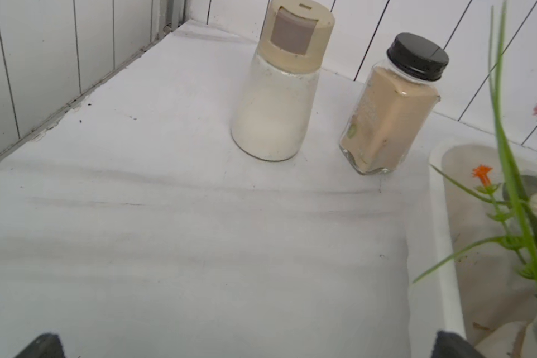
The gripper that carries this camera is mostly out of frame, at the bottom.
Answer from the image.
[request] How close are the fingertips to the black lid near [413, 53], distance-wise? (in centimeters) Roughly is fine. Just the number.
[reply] 22
